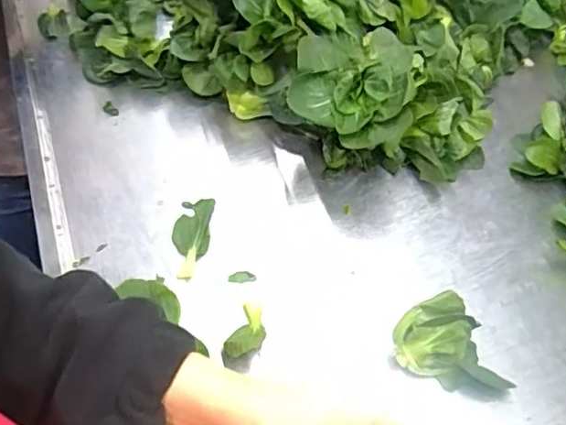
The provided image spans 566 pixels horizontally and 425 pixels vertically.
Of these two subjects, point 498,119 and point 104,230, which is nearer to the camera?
point 104,230

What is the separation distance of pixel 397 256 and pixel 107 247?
0.310 metres

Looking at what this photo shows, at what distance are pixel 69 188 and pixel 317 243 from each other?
0.283 metres

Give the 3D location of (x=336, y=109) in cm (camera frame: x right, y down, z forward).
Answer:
(5.7, -10.9, 62.7)

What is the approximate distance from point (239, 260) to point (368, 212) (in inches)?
6.16

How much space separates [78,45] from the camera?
0.756m

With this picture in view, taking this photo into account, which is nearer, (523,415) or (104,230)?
(523,415)

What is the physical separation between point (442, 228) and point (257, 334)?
24.5cm

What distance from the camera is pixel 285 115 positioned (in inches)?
27.36

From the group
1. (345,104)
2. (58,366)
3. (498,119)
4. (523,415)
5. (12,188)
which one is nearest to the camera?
(58,366)

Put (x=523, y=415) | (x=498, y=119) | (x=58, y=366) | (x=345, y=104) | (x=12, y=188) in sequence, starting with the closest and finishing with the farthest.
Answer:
(x=58, y=366), (x=523, y=415), (x=345, y=104), (x=498, y=119), (x=12, y=188)

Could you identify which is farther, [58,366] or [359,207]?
[359,207]

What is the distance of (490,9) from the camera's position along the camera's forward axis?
739mm

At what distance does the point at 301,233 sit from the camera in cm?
65.4

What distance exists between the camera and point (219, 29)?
67.9 centimetres

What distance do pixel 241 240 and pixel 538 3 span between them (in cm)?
50.6

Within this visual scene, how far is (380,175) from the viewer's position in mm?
697

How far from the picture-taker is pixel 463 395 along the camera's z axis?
56.7cm

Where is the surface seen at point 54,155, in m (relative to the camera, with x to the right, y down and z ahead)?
(-0.266, -0.067, 0.691)

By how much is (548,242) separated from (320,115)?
11.83 inches

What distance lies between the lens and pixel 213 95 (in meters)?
0.733

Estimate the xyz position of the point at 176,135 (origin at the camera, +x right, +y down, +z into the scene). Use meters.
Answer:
(-0.129, -0.093, 0.717)

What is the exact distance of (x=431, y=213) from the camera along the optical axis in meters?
0.672
